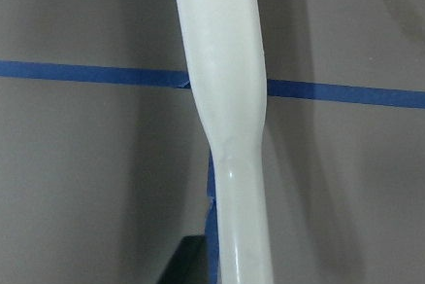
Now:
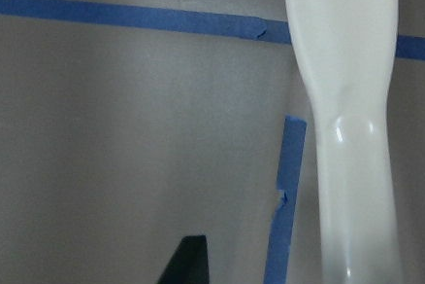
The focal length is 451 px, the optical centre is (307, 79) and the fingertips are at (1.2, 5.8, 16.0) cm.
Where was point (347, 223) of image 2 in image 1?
[235, 237]
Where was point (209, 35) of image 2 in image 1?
[148, 86]
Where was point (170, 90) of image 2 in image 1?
[123, 130]
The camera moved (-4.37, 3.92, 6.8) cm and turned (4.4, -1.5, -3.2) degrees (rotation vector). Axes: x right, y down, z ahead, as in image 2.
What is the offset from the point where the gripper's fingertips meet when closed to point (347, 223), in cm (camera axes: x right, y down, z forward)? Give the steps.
In image 1: (235, 237)
Lens distortion: small
Without the rotation = (235, 237) rotated by (-4.4, 1.5, 3.2) degrees = (235, 272)
Disparity in x = 235 - 347 = -112 px
Pixels from centre = 235 - 307 = -72 px
Depth = (focal length * move right - pixels from centre * move ahead) / disparity = (451 * (-4.37) - (-72) * 6.8) / (-112) = (-1970.87 - (-489.6)) / (-112) = -1481.27 / (-112) = 13.2 cm
Right of the camera = (x - centre x) * depth / focal length = (347 - 307) * 13.2 / 451 = 1.2 cm
Down from the camera = (y - centre y) * depth / focal length = (223 - 79) * 13.2 / 451 = 4.2 cm
Offset = (right, down, depth) - fingertips = (1.2, 4.2, 13.2) - (1.2, 5.8, 16.0) = (0.0, -1.6, -2.8) cm
Would the fingertips close on that exact spot? no
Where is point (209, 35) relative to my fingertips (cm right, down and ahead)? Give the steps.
In image 1: (148, 86)
Lens distortion: small
Without the rotation = (148, 86) rotated by (-4.4, 1.5, 3.2) degrees = (160, 112)
Disparity in y = 112 - 35 = 77 px
Pixels from centre = 112 - 79 = 33 px
Depth = (focal length * move down - pixels from centre * move ahead) / disparity = (451 * 3.92 - 33 * 6.8) / 77 = (1767.92 - 224.4) / 77 = 1543.52 / 77 = 20.0 cm
Right of the camera = (x - centre x) * depth / focal length = (209 - 307) * 20.0 / 451 = -4.3 cm
Down from the camera = (y - centre y) * depth / focal length = (35 - 79) * 20.0 / 451 = -2.0 cm
Offset = (right, down, depth) - fingertips = (-4.3, -2.0, 20.0) - (1.2, 5.8, 16.0) = (-5.5, -7.8, 4.0) cm
Would the fingertips close on that exact spot? no
